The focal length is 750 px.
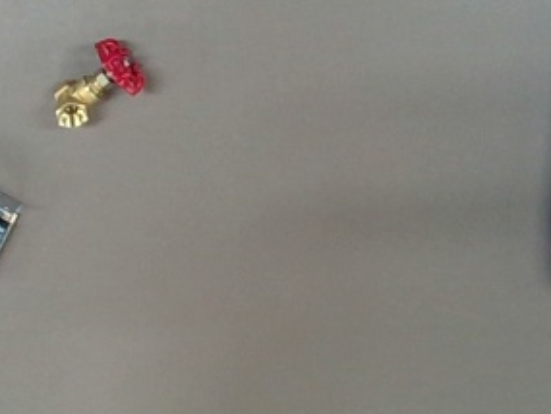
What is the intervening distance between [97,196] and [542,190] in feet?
1.257

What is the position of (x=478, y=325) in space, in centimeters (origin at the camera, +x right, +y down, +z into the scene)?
(17.9, 10.6, 70.0)

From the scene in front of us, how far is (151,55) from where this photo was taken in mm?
614

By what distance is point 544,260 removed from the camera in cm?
69.0

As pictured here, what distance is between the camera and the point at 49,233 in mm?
644

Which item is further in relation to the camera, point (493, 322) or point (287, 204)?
point (493, 322)

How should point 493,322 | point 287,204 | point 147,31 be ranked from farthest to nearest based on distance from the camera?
point 493,322 > point 287,204 > point 147,31

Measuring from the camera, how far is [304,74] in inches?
24.78

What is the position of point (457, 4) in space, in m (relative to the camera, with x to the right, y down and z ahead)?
(0.147, -0.166, 0.627)

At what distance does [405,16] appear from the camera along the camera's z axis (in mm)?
625

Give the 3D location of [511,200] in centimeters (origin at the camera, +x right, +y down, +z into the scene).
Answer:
(20.1, -0.7, 67.3)

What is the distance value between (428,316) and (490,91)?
20.4cm

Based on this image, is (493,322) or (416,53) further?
(493,322)

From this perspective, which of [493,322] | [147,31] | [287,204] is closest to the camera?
[147,31]

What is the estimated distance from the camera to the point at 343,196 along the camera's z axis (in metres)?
0.659

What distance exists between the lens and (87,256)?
652mm

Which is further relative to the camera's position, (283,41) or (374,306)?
(374,306)

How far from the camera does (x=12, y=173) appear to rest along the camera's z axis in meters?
0.628

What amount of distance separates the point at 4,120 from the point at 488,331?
0.466 meters

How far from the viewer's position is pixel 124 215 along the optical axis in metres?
0.646

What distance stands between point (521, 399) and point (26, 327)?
45.7 centimetres

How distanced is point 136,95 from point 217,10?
9.8 centimetres

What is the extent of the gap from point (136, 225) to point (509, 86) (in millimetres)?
337
